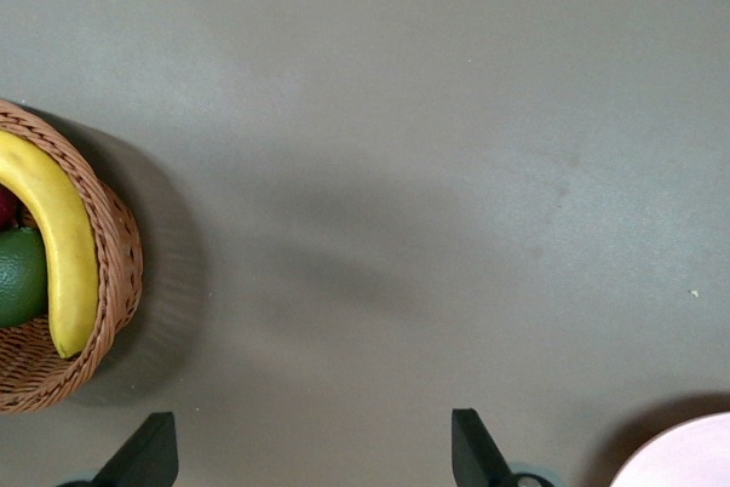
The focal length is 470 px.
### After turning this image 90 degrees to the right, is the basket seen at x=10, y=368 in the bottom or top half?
Top.

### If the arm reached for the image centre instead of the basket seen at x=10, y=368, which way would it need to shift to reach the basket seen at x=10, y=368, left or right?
Left.

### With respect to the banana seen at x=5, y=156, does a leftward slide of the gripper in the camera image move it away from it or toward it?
Toward it.

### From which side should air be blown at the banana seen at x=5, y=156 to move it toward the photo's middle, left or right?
Left.

